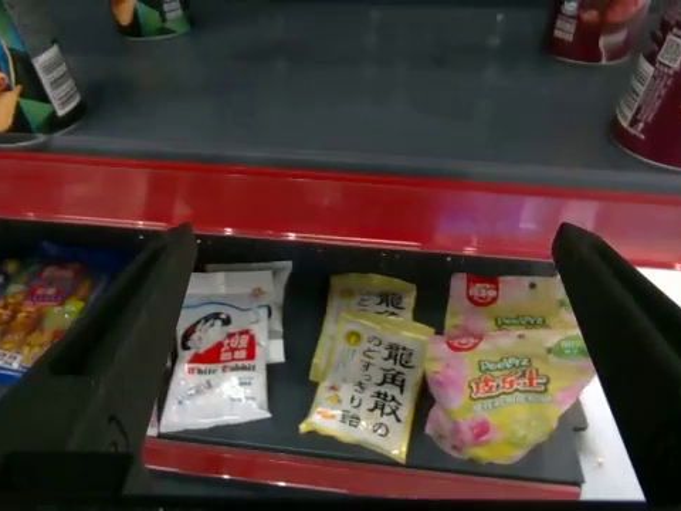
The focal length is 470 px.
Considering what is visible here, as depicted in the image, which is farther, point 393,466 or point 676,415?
point 393,466

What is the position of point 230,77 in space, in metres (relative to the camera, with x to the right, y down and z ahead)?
(-0.083, -0.134, 0.351)

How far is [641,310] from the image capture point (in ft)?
0.309

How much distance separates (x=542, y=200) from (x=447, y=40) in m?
0.220

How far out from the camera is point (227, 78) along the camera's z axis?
0.349 meters

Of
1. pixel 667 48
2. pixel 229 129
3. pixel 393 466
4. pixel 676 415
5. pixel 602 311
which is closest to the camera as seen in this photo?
pixel 676 415

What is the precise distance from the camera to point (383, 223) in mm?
266

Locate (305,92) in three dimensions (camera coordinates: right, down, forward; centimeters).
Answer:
(-2.5, -11.5, 33.2)

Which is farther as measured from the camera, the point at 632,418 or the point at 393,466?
the point at 393,466

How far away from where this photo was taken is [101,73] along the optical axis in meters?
0.356

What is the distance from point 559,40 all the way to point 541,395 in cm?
35.4

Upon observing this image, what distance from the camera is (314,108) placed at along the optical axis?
0.313 m

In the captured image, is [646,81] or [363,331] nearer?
[646,81]

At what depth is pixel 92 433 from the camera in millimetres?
71

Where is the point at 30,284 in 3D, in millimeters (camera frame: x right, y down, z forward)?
(-484, 45, 721)

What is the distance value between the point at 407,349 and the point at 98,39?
0.515m

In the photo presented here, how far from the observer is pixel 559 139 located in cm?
28.0

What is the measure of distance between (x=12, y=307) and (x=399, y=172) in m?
0.692

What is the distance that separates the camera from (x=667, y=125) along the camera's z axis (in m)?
0.250

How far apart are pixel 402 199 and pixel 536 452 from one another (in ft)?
1.569

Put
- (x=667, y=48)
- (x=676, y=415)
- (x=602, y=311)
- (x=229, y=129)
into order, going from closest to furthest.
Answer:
(x=676, y=415)
(x=602, y=311)
(x=667, y=48)
(x=229, y=129)

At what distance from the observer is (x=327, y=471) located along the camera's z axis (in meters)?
0.579

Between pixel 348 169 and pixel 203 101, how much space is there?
0.422ft
